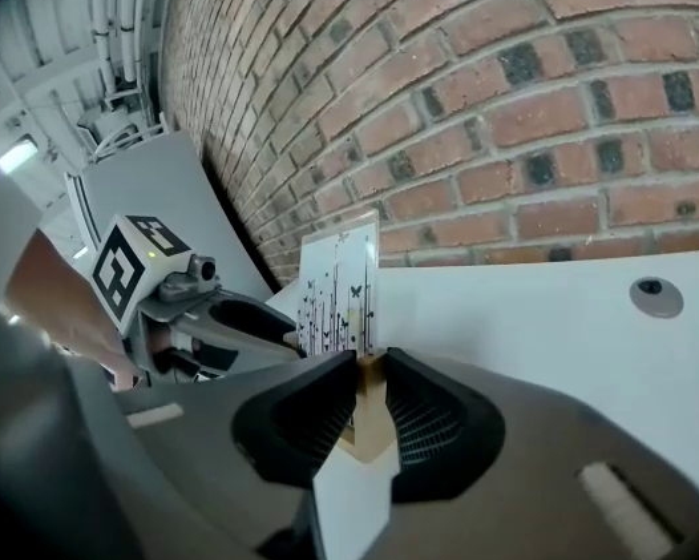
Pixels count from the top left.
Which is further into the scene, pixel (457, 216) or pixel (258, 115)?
pixel (258, 115)

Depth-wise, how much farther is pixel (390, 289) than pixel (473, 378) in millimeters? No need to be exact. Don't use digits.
two hundred sixty-five millimetres

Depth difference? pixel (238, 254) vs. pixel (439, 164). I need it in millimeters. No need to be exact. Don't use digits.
six hundred eleven millimetres

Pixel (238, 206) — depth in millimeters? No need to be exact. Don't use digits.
eight hundred twenty-three millimetres

